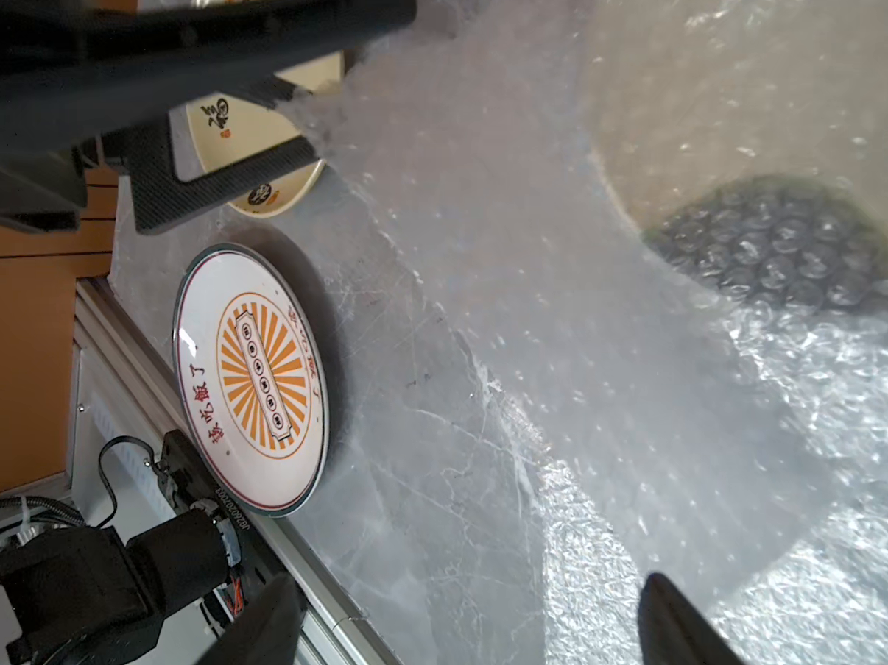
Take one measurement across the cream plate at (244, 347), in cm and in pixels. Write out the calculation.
Physical size ≈ 18.0 cm
Edge pixels: (212, 247), (290, 511)
Size in pixels = √((290 - 212)² + (511 - 247)²) = 275 px
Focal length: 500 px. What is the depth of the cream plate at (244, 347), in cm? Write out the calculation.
Distance from the camera = focal length × physical size / size in pixels = 500 × 18.0 / 275 = 32.7 cm
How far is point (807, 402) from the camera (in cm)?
17.6
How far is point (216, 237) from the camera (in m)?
0.375
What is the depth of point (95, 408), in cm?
54.9
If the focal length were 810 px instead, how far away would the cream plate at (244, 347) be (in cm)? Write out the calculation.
Distance from the camera = focal length × physical size / size in pixels = 810 × 18.0 / 275 = 53.0 cm
